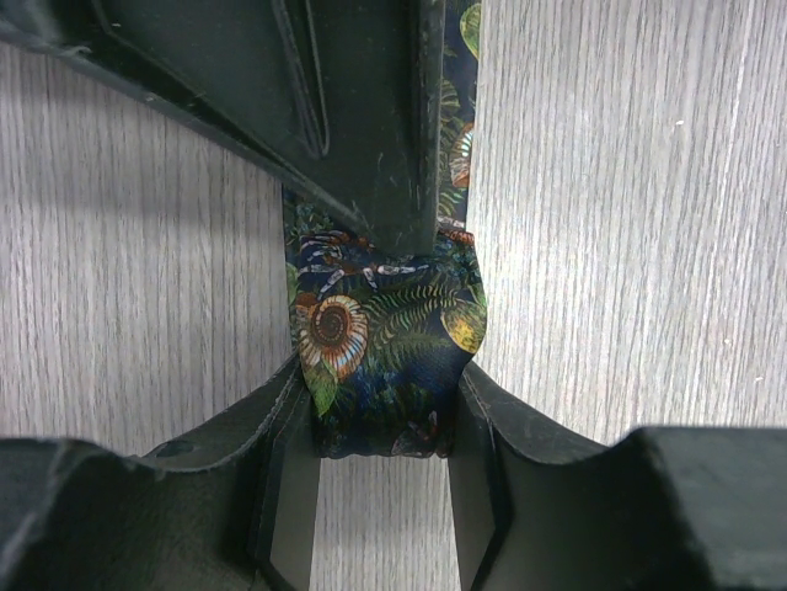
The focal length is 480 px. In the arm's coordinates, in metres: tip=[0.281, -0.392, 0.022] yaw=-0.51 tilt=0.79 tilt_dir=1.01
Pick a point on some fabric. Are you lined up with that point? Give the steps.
Fabric: pixel (389, 329)
Going straight down, the gripper lands at: (383, 357)
Error right in the image ~ 0.000 m
Error up in the image ~ 0.015 m
Image right, in the arm's axes = (cos(yaw), sin(yaw)) = (cos(-0.51), sin(-0.51)) = (0.873, -0.488)
Image up, in the arm's axes = (-sin(yaw), cos(yaw)) = (0.488, 0.873)
Move = error right * image right + error up * image up = 0.000 * (0.873, -0.488) + 0.015 * (0.488, 0.873) = (0.007, 0.013) m
Target = tip + move = (0.281, -0.392) + (0.007, 0.013) = (0.288, -0.379) m
Distance to move = sqrt(0.007**2 + 0.013**2) = 0.015 m
Lined up (within 0.02 m)? 0.015 < 0.02, so yes
